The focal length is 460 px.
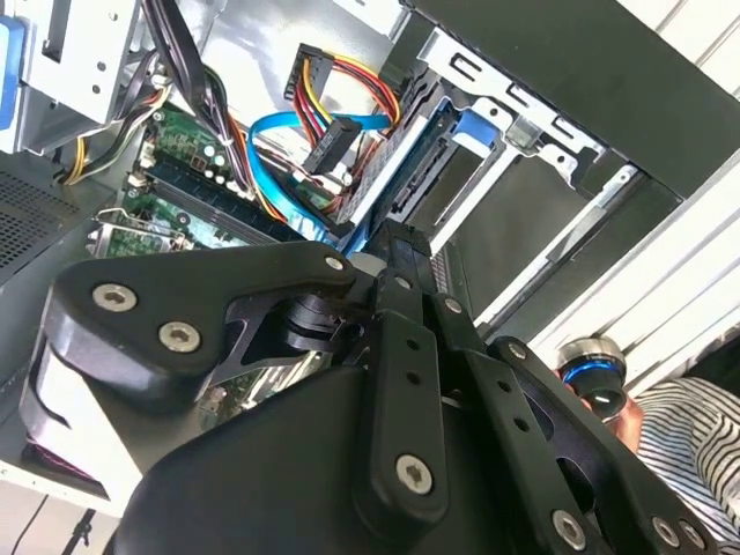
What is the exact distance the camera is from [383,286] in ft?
0.374

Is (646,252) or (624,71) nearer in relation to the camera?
(624,71)

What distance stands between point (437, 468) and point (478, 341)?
55 millimetres

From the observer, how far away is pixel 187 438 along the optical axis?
0.225 feet

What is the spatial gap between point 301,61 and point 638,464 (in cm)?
18.0

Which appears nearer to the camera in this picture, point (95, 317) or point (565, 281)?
point (95, 317)

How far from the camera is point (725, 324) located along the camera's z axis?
42.7 cm

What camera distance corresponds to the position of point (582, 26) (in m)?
0.152

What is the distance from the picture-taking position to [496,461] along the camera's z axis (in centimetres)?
7.8

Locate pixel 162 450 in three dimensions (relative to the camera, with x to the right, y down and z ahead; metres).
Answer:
(-0.029, 0.025, 0.065)

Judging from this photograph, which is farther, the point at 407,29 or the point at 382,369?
the point at 407,29

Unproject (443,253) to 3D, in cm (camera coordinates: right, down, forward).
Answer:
(5.9, -1.7, 35.9)

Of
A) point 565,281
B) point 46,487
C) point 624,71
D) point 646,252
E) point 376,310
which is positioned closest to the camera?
point 376,310

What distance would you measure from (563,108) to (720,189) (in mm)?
282

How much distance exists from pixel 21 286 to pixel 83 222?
6.8 cm

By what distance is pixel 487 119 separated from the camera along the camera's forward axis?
185 mm

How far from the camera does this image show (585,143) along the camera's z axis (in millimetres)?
177

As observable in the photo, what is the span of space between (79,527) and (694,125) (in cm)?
165.1

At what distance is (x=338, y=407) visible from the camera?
77mm

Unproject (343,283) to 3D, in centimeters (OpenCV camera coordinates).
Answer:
(-0.6, 0.2, 10.8)

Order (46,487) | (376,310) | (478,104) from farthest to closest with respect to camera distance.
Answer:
(46,487) → (478,104) → (376,310)

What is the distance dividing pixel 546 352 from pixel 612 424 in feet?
0.314

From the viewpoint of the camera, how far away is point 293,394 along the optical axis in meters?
0.076
